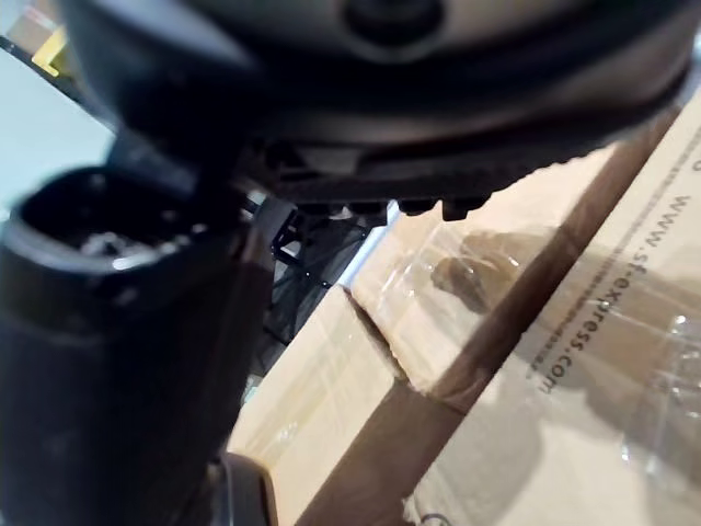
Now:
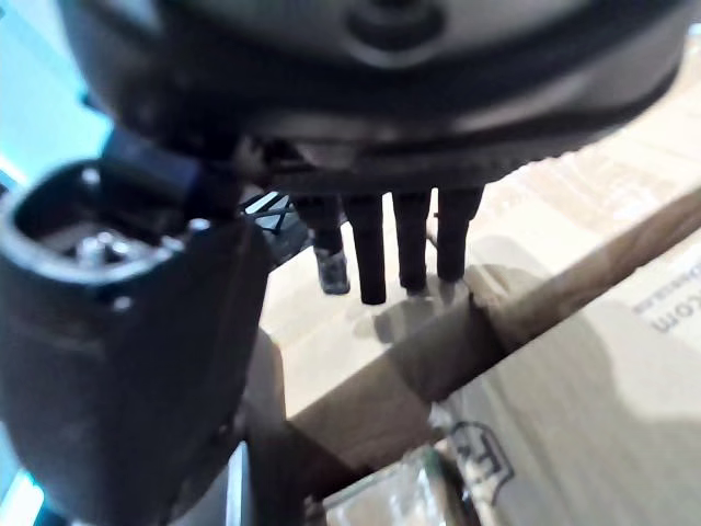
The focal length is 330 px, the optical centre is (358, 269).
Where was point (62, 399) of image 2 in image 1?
on the gripper
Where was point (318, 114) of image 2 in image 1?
on the gripper
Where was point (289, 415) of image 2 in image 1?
out of view
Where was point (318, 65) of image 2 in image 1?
on the gripper
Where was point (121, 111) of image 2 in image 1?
on the gripper
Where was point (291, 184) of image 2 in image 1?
on the gripper
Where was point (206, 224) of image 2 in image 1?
on the gripper
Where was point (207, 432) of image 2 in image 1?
on the gripper
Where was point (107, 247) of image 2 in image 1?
on the gripper
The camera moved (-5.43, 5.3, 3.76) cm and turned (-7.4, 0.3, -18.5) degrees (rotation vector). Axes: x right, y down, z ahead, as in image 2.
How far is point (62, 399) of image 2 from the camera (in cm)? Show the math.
In image 1: it moves with the camera, so can't triangulate
Depth by eye ≈ 4.4 cm
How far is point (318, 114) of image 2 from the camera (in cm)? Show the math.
In image 1: it moves with the camera, so can't triangulate
Depth by eye ≈ 4.8 cm
